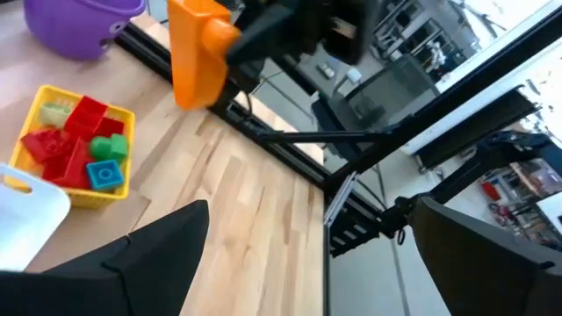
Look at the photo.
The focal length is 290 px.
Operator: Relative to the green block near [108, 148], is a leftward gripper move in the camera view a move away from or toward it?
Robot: toward
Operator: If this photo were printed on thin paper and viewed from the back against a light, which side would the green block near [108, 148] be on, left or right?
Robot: right
